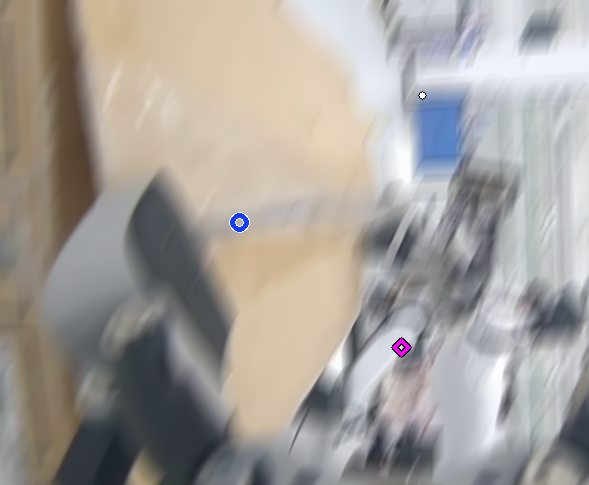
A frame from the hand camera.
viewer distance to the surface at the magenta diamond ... 2.02 meters
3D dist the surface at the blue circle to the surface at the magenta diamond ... 1.97 meters
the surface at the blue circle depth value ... 0.18 meters
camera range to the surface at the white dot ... 5.86 meters
